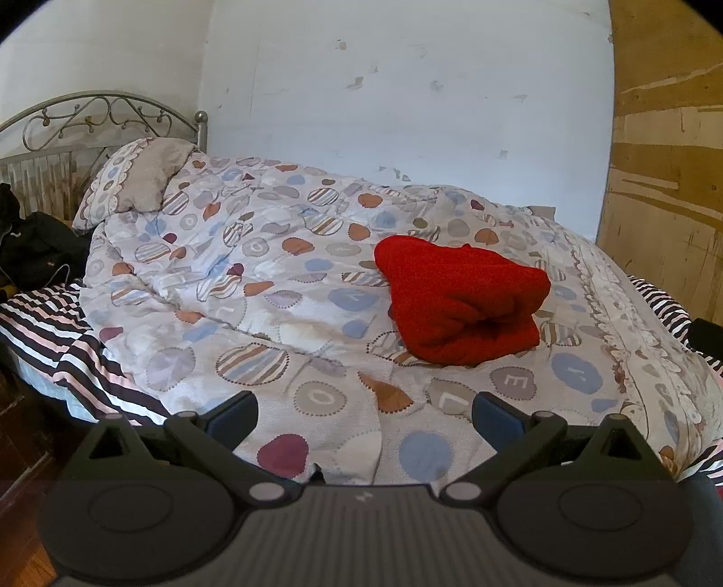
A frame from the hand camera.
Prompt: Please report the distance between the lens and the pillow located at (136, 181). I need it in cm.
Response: ~69.8 centimeters

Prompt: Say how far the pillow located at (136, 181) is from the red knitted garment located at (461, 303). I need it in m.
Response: ~0.875 meters

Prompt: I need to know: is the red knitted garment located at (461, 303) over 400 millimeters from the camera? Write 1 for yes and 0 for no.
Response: 0

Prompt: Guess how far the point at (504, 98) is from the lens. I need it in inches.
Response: ~51.6 inches

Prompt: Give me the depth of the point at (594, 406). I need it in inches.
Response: ~11.4 inches

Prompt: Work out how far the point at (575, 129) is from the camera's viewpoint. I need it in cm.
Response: ~128.2 centimeters

